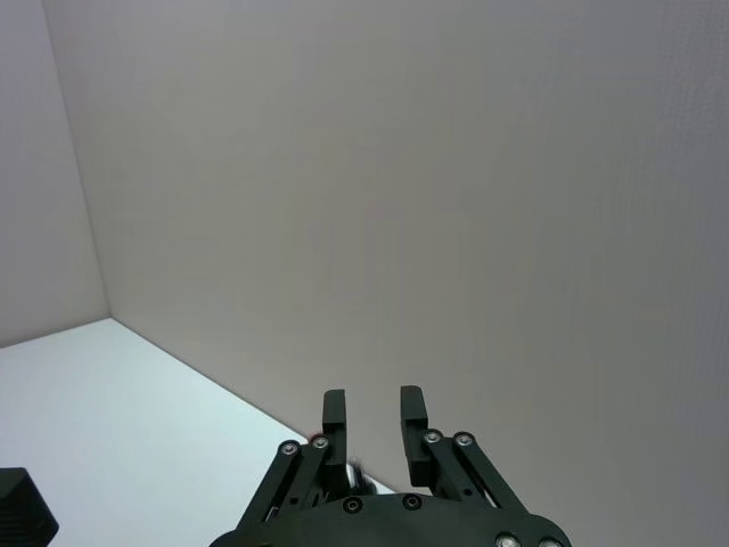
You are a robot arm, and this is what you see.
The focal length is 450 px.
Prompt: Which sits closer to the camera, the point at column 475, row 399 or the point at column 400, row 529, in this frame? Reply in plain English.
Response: The point at column 400, row 529 is closer.

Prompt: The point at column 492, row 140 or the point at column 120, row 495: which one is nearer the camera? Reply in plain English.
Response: That would be the point at column 492, row 140.

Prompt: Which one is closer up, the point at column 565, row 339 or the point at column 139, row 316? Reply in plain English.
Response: The point at column 565, row 339, it seems.

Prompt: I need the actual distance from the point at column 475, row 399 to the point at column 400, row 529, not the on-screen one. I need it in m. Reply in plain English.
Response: Roughly 0.215 m.

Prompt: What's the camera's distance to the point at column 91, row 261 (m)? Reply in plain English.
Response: I'd estimate 0.667 m.

